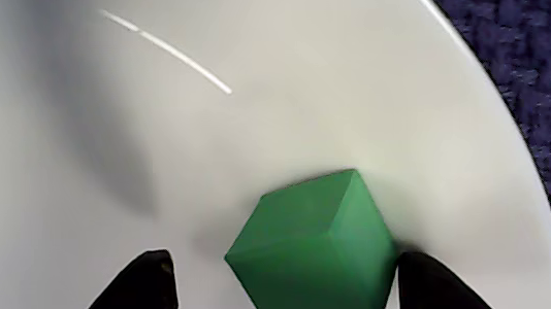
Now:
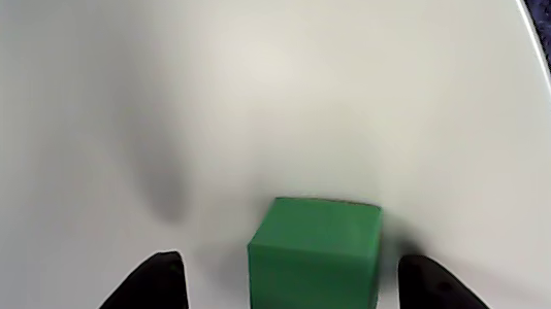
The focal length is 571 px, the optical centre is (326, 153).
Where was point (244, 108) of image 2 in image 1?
[176, 126]
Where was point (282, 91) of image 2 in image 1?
[202, 98]
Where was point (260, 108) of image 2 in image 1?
[190, 121]
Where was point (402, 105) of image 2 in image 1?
[314, 70]
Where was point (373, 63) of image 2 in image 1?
[270, 42]
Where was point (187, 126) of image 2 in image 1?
[137, 159]
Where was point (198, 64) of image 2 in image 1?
[125, 102]
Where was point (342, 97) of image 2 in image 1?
[255, 84]
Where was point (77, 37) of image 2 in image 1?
[25, 118]
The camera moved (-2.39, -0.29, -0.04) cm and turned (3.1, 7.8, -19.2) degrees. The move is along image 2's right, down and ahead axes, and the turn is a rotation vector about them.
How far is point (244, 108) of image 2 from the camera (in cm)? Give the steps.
Match in image 1: (176, 126)
Lens distortion: small
With the camera's turn undone = (176, 126) rotated by (-3.1, -7.8, 19.2) degrees = (105, 93)
Parallax in x = 105 - 244 = -139 px
Pixels from centre = 105 - 326 = -221 px
Depth = (focal length · move right - pixels from centre · move ahead) / parallax = (571 · (-2.39) - (-221) · (-0.04)) / (-139) = (-1364.69 - 8.84) / (-139) = -1373.53 / (-139) = 9.9 cm
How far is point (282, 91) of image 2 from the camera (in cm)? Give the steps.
Match in image 1: (202, 98)
Lens distortion: small
With the camera's turn undone = (202, 98) rotated by (-3.1, -7.8, 19.2) degrees = (141, 75)
Parallax in x = 141 - 282 = -141 px
Pixels from centre = 141 - 326 = -185 px
Depth = (focal length · move right - pixels from centre · move ahead) / parallax = (571 · (-2.39) - (-185) · (-0.04)) / (-141) = (-1364.69 - 7.4) / (-141) = -1372.09 / (-141) = 9.7 cm
